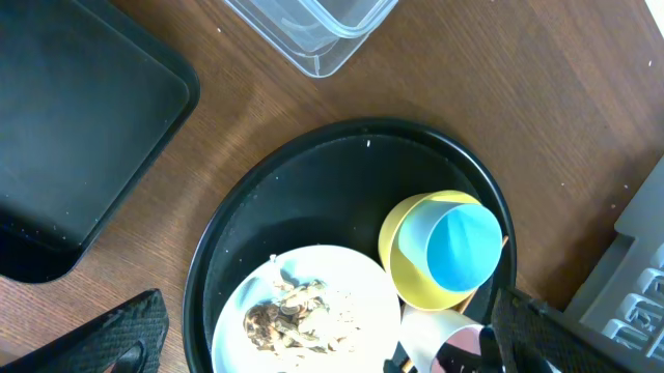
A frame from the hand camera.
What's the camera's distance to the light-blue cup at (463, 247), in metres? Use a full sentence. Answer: Measured from the camera, the light-blue cup at (463, 247) is 0.318m away.
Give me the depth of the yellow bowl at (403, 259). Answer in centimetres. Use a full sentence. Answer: The estimated depth of the yellow bowl at (403, 259) from the camera is 32.3cm.
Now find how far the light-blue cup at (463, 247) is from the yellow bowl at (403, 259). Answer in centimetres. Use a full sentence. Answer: The distance from the yellow bowl at (403, 259) to the light-blue cup at (463, 247) is 5.8cm.
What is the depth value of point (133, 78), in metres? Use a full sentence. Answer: Relative to the camera, point (133, 78) sits at a depth of 0.263m.
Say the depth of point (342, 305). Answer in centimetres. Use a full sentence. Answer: Seen from the camera, point (342, 305) lies at a depth of 34.5cm.
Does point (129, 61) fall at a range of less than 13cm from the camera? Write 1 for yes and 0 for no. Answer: 0
